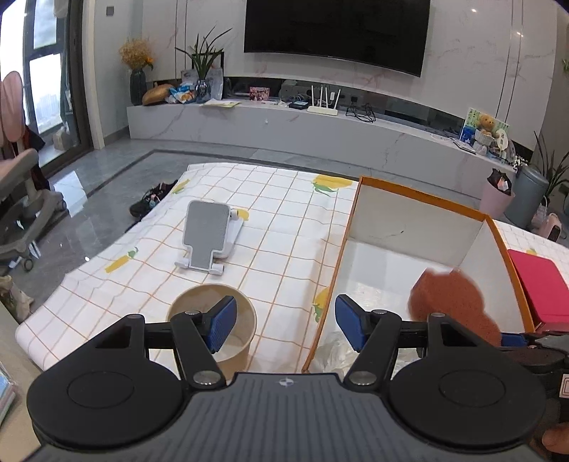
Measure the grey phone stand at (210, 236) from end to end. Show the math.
Actual size ≈ 10.0 cm
Edges: (203, 271), (218, 202)
Apparent size = √((218 − 203)² + (271 − 202)²) = 71 px
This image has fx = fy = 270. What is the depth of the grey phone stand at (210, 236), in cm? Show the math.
Distance from the camera = focal length × actual size ÷ apparent size = 270 × 10.0 ÷ 71 = 38.0 cm
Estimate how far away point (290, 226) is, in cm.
45.6
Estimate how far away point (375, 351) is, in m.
0.069
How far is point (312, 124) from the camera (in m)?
1.599
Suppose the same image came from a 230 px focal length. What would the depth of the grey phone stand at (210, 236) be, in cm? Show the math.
Distance from the camera = focal length × actual size ÷ apparent size = 230 × 10.0 ÷ 71 = 32.4 cm
